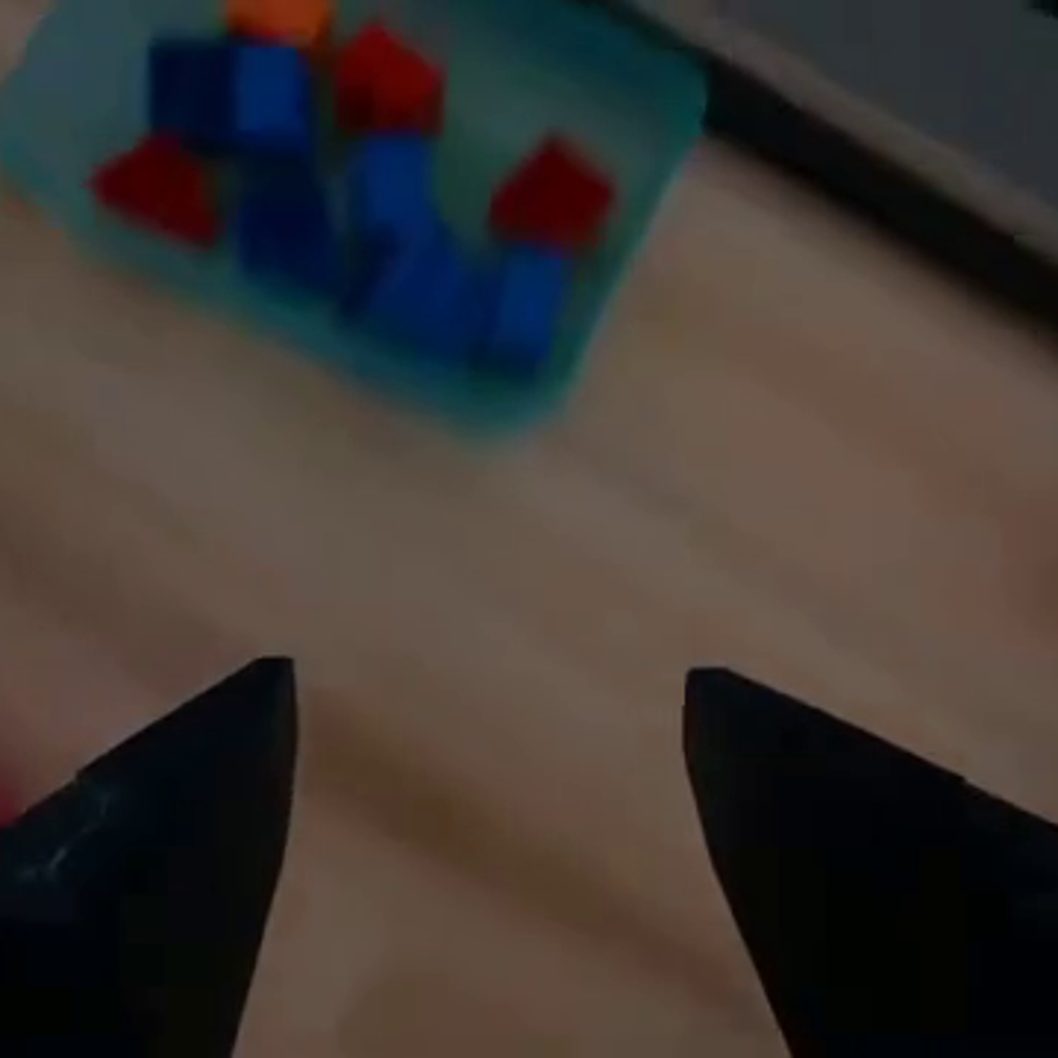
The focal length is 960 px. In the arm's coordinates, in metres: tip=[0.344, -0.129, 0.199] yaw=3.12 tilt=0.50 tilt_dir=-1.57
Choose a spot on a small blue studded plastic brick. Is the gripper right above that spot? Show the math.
Small blue studded plastic brick: at (392, 189)
Spot straight below the gripper: (452, 680)
Gap right in the image ≈ -0.019 m
Gap up in the image ≈ 0.154 m
Image right, in the arm's axes = (cos(yaw), sin(yaw)) = (cos(3.12), sin(3.12)) = (-1.000, 0.022)
Image up, in the arm's axes = (-sin(yaw), cos(yaw)) = (-0.022, -1.000)
Move = gap right × image right + gap up × image up = -0.019 × (-1.000, 0.022) + 0.154 × (-0.022, -1.000) = (0.016, -0.154) m
Goal = tip + move = (0.344, -0.129) + (0.016, -0.154) = (0.360, -0.283) m
Length of the move = √(0.016² + (-0.154)²) = 0.155 m
Lined up (within 0.02 m)? 0.155 ≥ 0.02, so no
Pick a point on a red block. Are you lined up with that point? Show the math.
Red block: at (551, 210)
Spot straight below the gripper: (452, 680)
Gap right in the image ≈ 0.032 m
Gap up in the image ≈ 0.153 m
Image right, in the arm's axes = (cos(yaw), sin(yaw)) = (cos(3.12), sin(3.12)) = (-1.000, 0.022)
Image up, in the arm's axes = (-sin(yaw), cos(yaw)) = (-0.022, -1.000)
Move = gap right × image right + gap up × image up = 0.032 × (-1.000, 0.022) + 0.153 × (-0.022, -1.000) = (-0.035, -0.152) m
Goal = tip + move = (0.344, -0.129) + (-0.035, -0.152) = (0.309, -0.281) m
Length of the move = √((-0.035)² + (-0.152)²) = 0.156 m
Lined up (within 0.02 m)? 0.156 ≥ 0.02, so no
